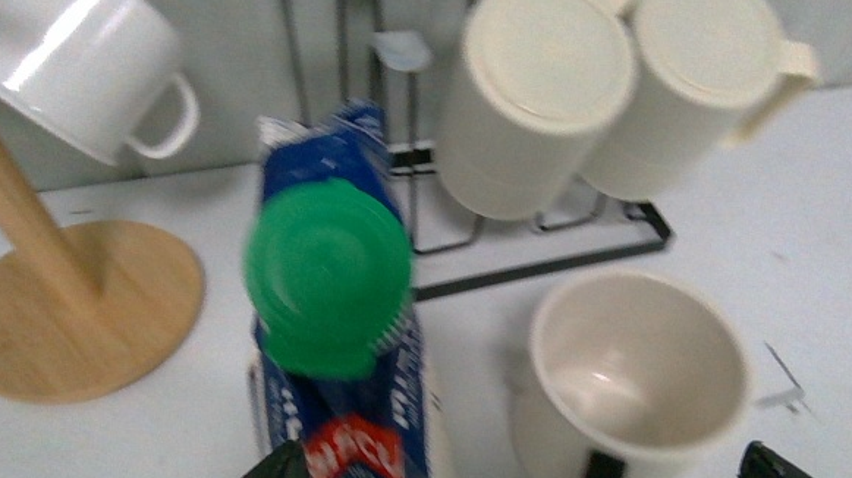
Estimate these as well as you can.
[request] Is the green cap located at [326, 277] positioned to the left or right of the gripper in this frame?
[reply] left
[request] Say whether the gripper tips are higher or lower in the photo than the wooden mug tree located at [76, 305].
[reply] lower
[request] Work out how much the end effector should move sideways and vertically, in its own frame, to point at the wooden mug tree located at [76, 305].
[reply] 213mm left, 78mm down
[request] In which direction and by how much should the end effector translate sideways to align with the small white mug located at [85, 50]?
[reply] 156mm left
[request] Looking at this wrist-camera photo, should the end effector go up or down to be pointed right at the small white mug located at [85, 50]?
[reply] up
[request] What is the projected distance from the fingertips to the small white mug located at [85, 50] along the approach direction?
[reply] ~175mm
